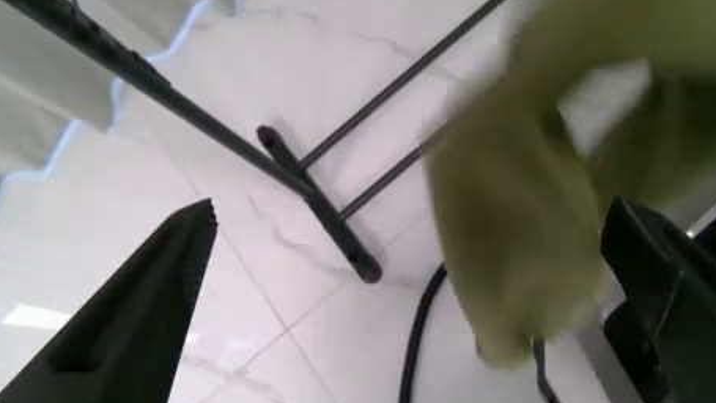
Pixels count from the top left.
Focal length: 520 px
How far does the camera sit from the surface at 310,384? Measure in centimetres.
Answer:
roughly 92.6 centimetres
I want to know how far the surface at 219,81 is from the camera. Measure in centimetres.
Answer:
roughly 120.4 centimetres
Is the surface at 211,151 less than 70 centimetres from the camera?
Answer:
no
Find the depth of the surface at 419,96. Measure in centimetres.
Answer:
roughly 103.0 centimetres
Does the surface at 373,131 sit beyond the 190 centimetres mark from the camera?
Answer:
no
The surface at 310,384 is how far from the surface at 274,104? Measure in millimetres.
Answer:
roughly 596 millimetres
